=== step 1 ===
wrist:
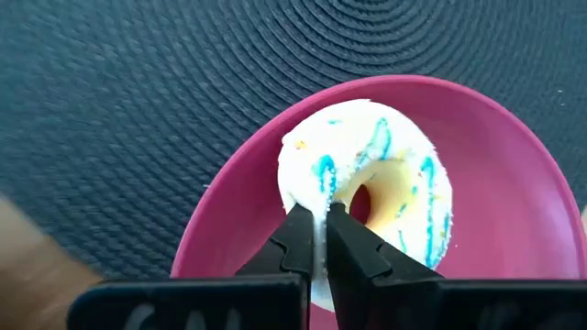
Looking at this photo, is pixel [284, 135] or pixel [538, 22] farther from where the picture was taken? pixel [538, 22]
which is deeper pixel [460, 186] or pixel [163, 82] pixel [460, 186]
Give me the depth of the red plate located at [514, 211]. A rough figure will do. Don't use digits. one hundred fifty-eight millimetres
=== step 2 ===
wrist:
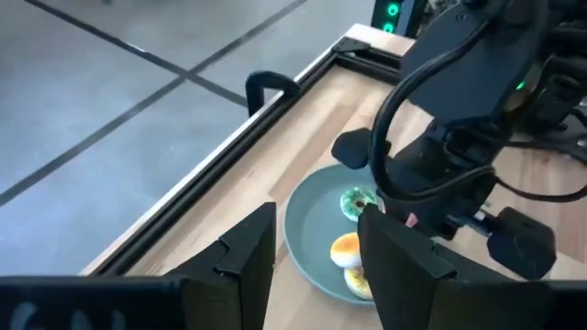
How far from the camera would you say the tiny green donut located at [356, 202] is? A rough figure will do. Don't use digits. three hundred eighty-seven millimetres
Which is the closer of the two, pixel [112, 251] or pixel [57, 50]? pixel [112, 251]
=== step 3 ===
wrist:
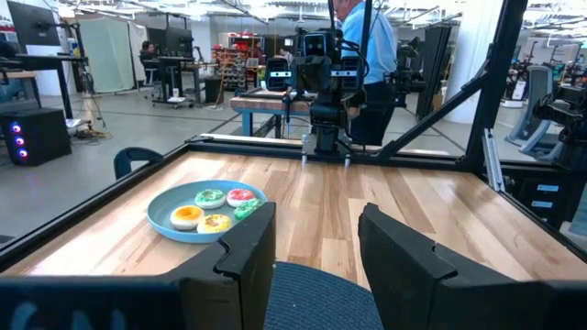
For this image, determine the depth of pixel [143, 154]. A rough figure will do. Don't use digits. six hundred forty-nine millimetres
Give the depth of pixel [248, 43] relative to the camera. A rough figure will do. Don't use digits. four thousand seven hundred fifty-three millimetres
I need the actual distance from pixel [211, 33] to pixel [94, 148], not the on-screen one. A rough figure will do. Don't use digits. two thousand six hundred twenty-five millimetres
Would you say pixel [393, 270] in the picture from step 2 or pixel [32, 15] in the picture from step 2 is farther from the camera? pixel [32, 15] in the picture from step 2
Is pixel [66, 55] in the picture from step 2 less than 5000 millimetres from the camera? yes
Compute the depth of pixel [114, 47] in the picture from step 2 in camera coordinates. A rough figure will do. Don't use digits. two thousand five hundred eleven millimetres
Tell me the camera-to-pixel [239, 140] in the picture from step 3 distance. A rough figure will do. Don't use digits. eight hundred seventy-three millimetres
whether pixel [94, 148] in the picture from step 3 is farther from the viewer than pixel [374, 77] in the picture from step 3 yes
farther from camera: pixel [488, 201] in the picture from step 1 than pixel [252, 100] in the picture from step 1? yes
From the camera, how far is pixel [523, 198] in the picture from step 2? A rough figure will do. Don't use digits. four hundred seven millimetres
